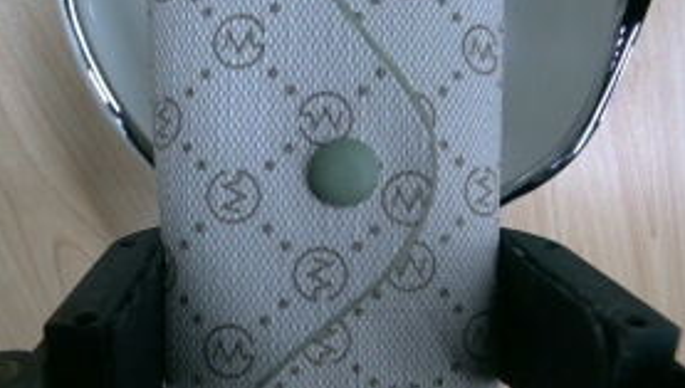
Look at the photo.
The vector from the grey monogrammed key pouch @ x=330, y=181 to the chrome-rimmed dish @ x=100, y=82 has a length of 6.0 cm.
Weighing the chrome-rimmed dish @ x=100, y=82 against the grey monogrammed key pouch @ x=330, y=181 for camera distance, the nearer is the grey monogrammed key pouch.
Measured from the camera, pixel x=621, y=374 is 6.8 cm away.
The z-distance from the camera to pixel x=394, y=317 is 8.7 cm.
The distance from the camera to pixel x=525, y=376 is 8.5 cm.
